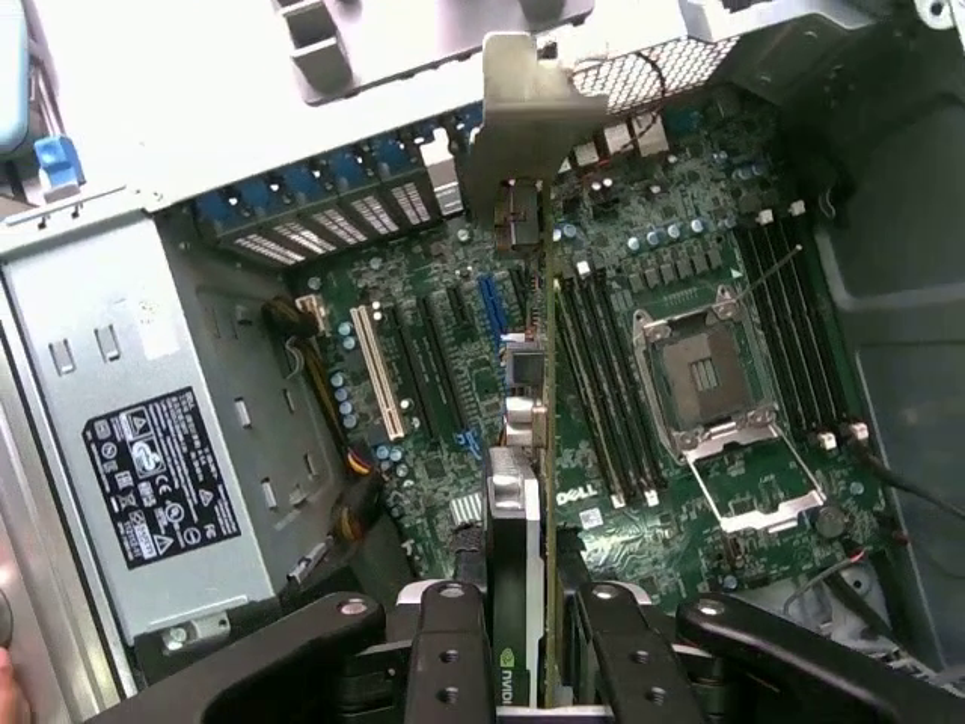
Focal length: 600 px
lens-to-black label distance	24cm
the square processor socket located at (x=698, y=355) - width	8cm
width of the black label	5cm
spatial distance the motherboard located at (x=695, y=325) to the black label located at (x=148, y=448)	31cm
the square processor socket located at (x=698, y=355) depth value	38cm
